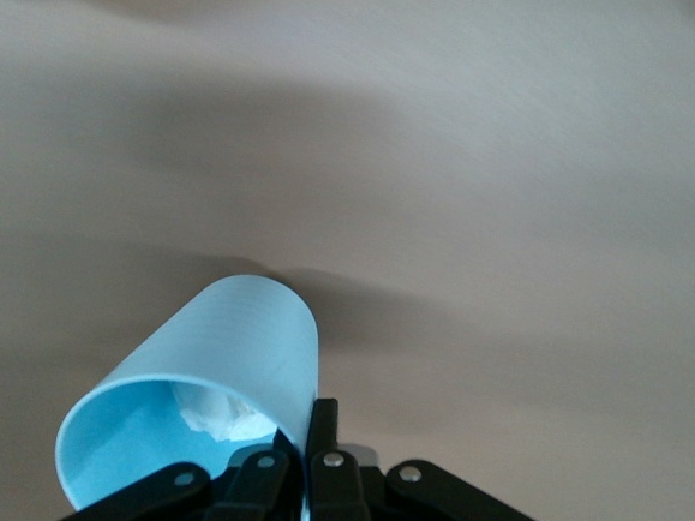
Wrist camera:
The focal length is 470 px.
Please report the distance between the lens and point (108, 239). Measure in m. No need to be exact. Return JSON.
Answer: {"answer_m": 0.21}
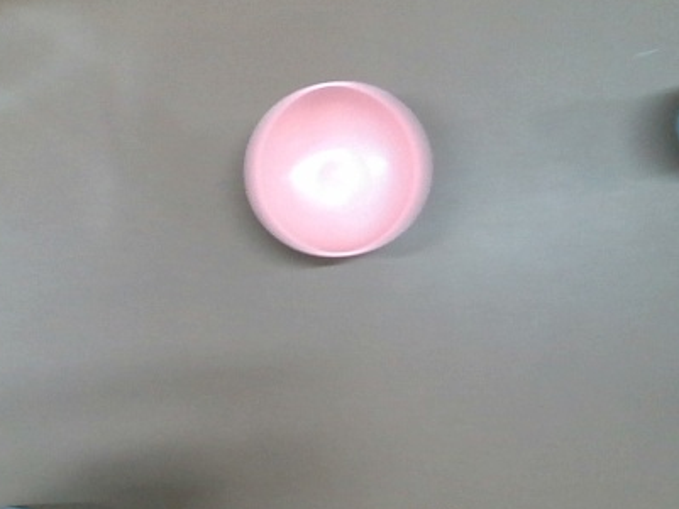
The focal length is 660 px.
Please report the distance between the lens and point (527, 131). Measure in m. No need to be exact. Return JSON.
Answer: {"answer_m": 0.56}
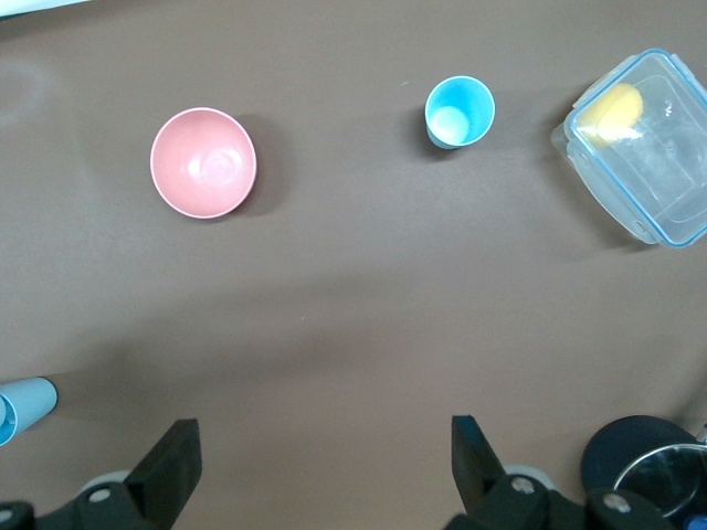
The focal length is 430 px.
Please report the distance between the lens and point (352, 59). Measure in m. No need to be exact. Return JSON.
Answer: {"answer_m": 0.55}
